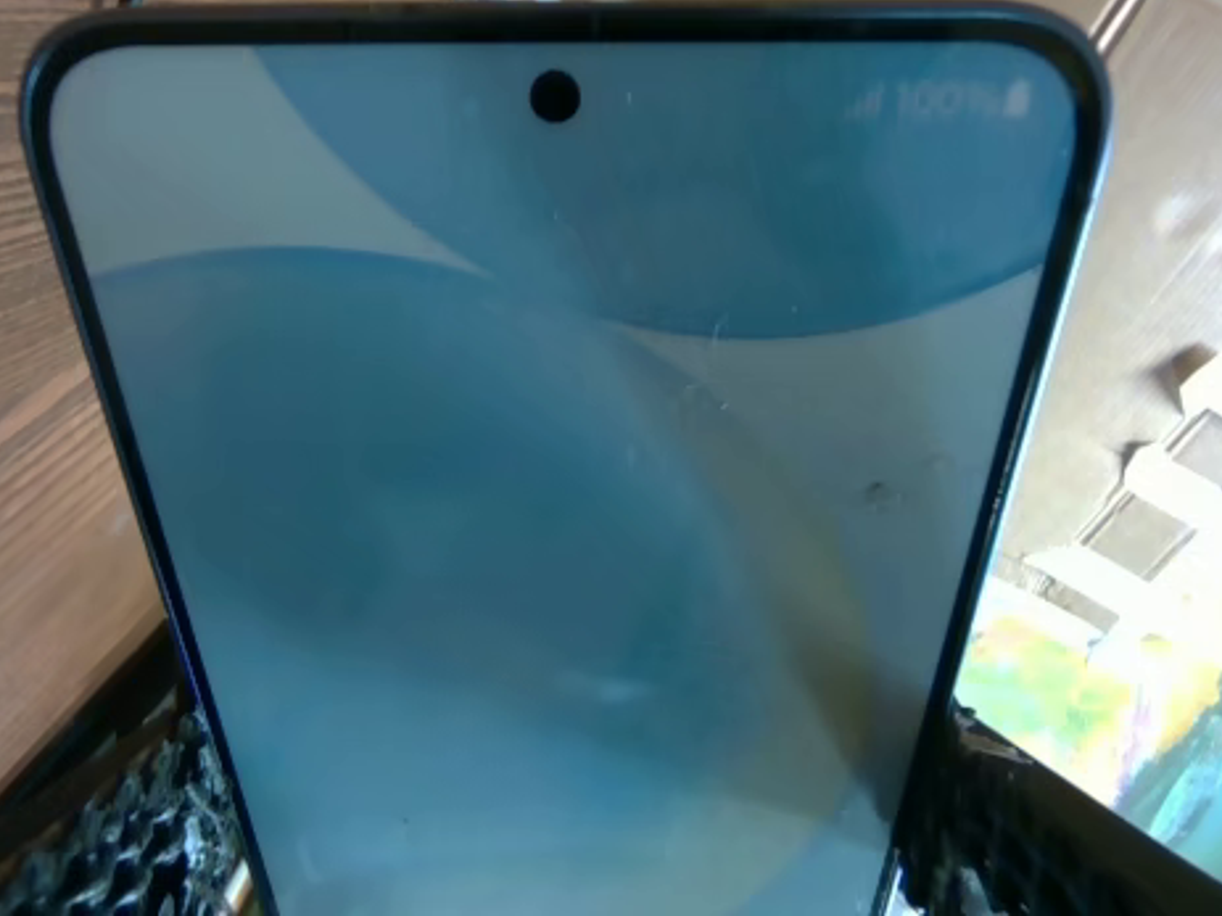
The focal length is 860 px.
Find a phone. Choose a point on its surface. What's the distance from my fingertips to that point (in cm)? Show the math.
Where the fingertips would meet: at (574, 745), depth ~ 9.5 cm
Phone: at (566, 286), depth ~ 6.5 cm
Ahead = object depth - fingertip depth = 6.5 - 9.5 = -3.0 cm
Right of the fingertips ~ 0.0 cm
Down from the fingertips ~ -4.5 cm
Total distance = sqrt(ahead**2 + right**2 + down**2) = sqrt((-3.0)**2 + 0.0**2 + (-4.5)**2) = 5.4 cm
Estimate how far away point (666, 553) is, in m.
0.077
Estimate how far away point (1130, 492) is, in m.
0.954
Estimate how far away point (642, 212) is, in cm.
6.2
